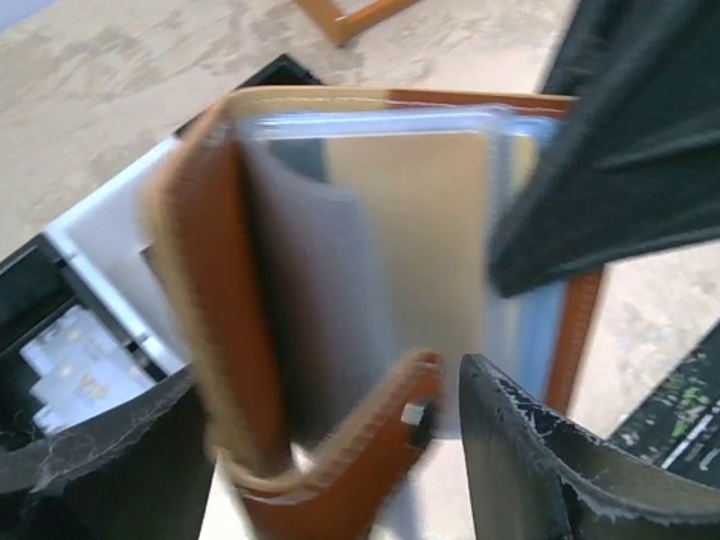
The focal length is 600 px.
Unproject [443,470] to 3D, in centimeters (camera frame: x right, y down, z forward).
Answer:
(6.2, 14.9, 43.9)

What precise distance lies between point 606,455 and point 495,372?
45 millimetres

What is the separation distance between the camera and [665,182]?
12.6cm

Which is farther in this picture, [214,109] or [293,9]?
[293,9]

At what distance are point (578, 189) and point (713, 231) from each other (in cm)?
3.2

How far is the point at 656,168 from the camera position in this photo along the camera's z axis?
12.4 centimetres

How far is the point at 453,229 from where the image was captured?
13.4 centimetres

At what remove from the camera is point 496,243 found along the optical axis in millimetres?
134

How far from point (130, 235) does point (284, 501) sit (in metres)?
0.436

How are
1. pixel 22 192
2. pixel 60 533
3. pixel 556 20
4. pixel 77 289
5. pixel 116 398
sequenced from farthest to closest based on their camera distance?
pixel 556 20
pixel 22 192
pixel 116 398
pixel 77 289
pixel 60 533

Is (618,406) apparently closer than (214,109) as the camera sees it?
No

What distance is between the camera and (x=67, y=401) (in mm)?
459

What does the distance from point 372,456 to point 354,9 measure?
60.5 cm

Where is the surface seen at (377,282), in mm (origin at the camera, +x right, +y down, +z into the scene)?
(4, 3, 136)

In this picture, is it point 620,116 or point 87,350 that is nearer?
point 620,116

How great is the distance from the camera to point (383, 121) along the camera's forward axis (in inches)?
4.88

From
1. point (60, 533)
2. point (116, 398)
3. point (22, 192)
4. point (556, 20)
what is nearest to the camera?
point (60, 533)

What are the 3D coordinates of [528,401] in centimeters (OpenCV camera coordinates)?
(3.1, 2.4, 10.8)

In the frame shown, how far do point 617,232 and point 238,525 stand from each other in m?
0.385

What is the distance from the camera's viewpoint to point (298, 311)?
13.3 cm

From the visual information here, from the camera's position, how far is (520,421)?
0.098 m

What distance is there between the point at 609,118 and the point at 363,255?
57mm

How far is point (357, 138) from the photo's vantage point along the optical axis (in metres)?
0.125
